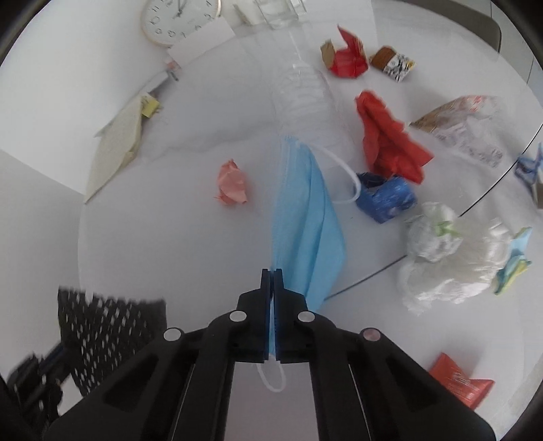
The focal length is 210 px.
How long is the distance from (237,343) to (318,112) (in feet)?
0.788

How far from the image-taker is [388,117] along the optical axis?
0.425 feet

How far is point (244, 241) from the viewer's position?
0.201m

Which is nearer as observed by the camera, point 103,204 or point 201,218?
point 201,218

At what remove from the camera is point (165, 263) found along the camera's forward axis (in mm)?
235

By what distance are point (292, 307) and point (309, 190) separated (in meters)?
0.082

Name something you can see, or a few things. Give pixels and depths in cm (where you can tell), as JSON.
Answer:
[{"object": "pale blue pleated face mask", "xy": [305, 217], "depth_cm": 13.8}, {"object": "flat orange packet", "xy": [461, 379]}, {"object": "scrunched blue wrapper", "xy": [387, 198], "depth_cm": 13.6}, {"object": "table", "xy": [169, 237], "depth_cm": 24.4}, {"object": "wrinkled white plastic bag", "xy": [451, 257]}, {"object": "small pink paper wad", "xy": [232, 183], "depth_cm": 20.4}]

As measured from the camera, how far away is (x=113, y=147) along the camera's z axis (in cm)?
40.4

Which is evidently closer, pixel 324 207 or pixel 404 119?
pixel 324 207

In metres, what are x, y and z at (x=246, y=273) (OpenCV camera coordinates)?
(-0.023, 0.046, 0.190)

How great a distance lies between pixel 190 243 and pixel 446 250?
24.9cm

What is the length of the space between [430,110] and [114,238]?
51.9 centimetres

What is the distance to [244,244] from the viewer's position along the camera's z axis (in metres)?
0.200

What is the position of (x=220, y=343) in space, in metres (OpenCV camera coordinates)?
(-0.018, 0.042, 0.063)

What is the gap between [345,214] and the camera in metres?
0.173

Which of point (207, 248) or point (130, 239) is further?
point (130, 239)

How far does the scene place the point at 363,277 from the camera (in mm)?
151

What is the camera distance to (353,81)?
0.702 feet
